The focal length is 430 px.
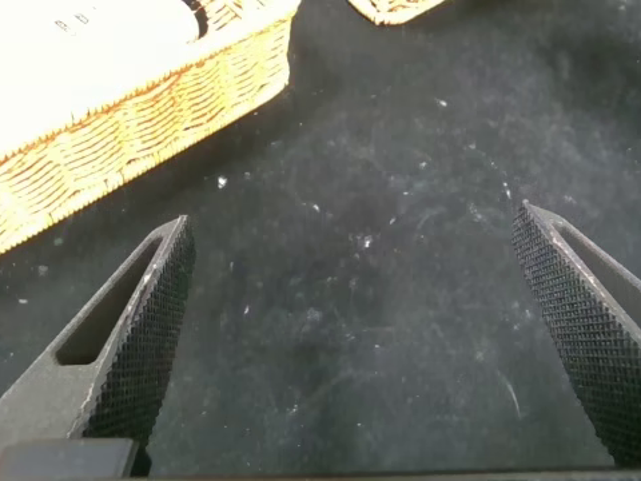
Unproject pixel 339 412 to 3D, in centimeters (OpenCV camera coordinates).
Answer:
(1.0, 8.4, 21.2)

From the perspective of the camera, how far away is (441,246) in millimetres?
257

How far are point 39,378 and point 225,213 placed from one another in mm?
179

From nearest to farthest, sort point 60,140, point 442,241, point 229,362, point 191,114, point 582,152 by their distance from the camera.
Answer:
point 60,140, point 229,362, point 191,114, point 442,241, point 582,152

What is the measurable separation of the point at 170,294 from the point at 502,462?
0.647 ft

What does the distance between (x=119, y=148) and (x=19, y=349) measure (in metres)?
0.106

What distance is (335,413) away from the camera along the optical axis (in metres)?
0.211

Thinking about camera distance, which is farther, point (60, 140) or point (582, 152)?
point (582, 152)

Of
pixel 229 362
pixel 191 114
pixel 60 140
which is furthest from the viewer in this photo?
pixel 191 114

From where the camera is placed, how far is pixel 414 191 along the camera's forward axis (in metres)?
0.269

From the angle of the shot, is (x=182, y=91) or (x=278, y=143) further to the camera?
(x=278, y=143)

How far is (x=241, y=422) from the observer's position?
203 millimetres

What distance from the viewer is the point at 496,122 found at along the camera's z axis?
30.2 cm

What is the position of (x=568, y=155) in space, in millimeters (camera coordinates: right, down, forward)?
(174, -60, 301)

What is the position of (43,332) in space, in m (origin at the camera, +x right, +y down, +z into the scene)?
(-0.133, 0.044, 0.205)

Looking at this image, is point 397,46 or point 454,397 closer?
point 454,397

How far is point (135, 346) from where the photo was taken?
0.081m

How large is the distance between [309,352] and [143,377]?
0.144 metres

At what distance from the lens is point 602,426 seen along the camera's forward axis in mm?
84

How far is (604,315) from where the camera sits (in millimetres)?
82

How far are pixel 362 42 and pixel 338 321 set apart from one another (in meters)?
0.205

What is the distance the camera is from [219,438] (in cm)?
19.9

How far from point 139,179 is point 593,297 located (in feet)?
0.746
